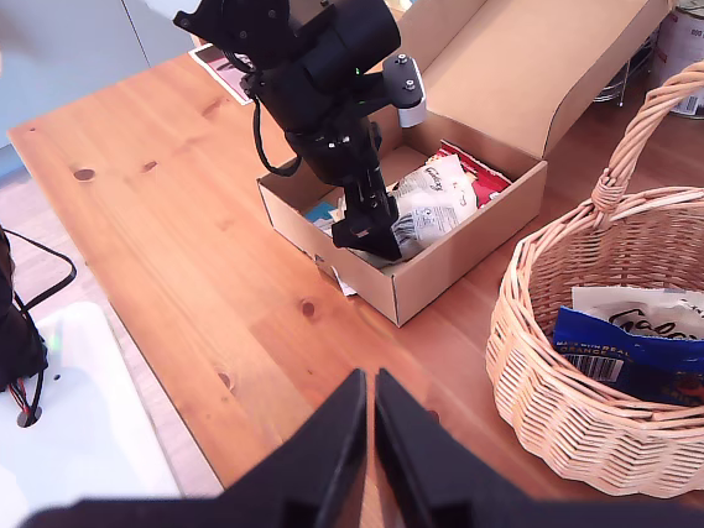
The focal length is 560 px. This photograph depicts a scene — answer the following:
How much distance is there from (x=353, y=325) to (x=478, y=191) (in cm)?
18.9

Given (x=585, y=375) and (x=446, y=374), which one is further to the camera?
(x=446, y=374)

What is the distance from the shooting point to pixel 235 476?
1.389ft

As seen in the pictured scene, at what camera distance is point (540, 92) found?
0.56 meters

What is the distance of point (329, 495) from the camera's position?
0.08m

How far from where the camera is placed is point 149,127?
78.8 cm

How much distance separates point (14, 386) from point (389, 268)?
0.34 metres

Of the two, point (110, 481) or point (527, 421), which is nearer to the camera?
point (527, 421)

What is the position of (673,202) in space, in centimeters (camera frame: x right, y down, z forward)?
(22.6, -4.3, 39.3)

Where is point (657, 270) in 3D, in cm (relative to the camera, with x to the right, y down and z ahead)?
(24.1, 0.5, 44.1)

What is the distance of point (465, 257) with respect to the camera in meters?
0.51

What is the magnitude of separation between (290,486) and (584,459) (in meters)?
0.30

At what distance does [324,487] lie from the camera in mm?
81

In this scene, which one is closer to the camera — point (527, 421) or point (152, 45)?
point (527, 421)

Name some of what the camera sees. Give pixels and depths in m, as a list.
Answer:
- white bag [650,309]: 0.347 m
- basket [575,403]: 0.303 m
- box [452,266]: 0.501 m

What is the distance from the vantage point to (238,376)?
484mm

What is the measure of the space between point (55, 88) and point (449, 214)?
179.0cm

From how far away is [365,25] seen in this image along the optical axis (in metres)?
0.39
